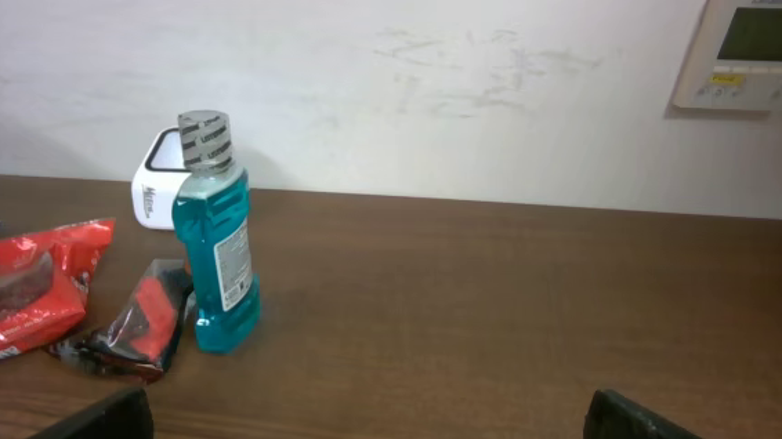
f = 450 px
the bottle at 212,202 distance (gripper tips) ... 22.5 cm.
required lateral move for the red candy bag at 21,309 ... Left.
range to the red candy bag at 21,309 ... 32.4 cm.
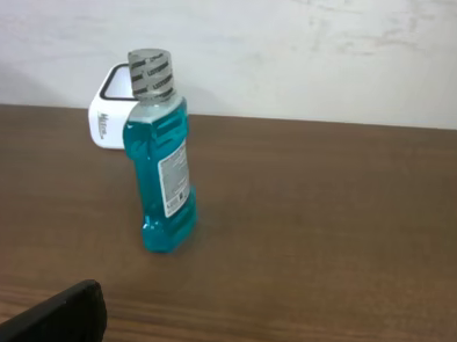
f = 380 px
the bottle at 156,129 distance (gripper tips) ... 22.5 cm.
